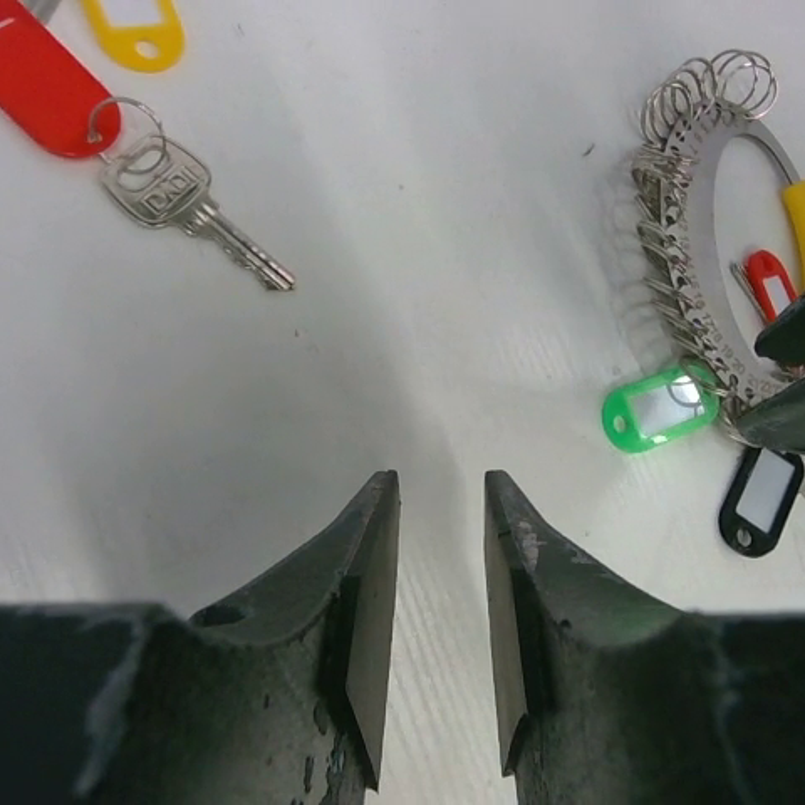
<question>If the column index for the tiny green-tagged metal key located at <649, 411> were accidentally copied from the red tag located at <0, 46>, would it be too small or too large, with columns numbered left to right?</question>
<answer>too small</answer>
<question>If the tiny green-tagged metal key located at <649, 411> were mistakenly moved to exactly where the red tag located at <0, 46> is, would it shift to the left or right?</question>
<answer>left</answer>
